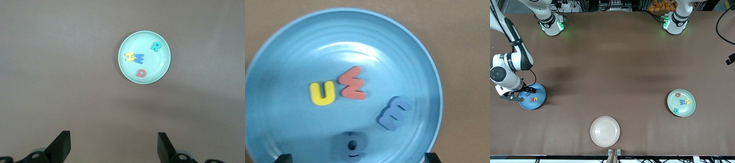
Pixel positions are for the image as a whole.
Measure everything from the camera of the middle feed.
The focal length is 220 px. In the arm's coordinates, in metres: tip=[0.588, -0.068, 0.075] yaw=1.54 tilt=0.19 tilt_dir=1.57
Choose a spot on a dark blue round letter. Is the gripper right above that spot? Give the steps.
Dark blue round letter: at (351, 146)
Spot straight below the gripper: (349, 123)
Error right in the image: about 0.001 m
Error up in the image: about -0.026 m
Image right, in the arm's axes = (cos(yaw), sin(yaw)) = (cos(1.54), sin(1.54)) = (0.031, 1.000)
Image up, in the arm's axes = (-sin(yaw), cos(yaw)) = (-1.000, 0.031)
Move = error right * image right + error up * image up = 0.001 * (0.031, 1.000) + (-0.026) * (-1.000, 0.031) = (0.026, 0.000) m
Goal = tip + move = (0.588, -0.068) + (0.026, 0.000) = (0.614, -0.068) m
Distance to move = sqrt(0.026^2 + 0.000^2) = 0.026 m
Lined up (within 0.02 m)? 0.026 >= 0.02, so no
